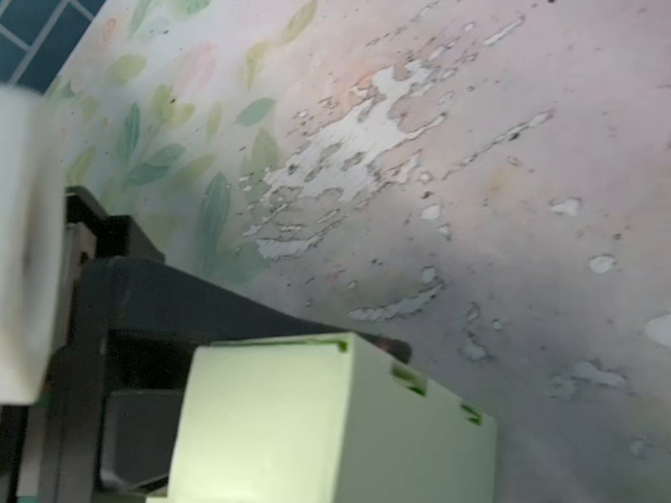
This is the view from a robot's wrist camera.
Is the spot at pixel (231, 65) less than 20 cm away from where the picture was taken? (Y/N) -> N
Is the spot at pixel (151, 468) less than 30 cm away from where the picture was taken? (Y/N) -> Y
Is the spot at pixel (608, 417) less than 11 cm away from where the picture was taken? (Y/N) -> N
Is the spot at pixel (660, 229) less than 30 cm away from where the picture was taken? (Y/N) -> Y
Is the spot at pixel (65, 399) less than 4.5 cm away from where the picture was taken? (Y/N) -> N
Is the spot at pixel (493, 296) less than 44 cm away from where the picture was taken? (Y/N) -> Y
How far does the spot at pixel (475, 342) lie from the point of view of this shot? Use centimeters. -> 19.1 cm
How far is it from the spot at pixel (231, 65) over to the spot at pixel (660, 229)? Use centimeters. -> 24.5 cm
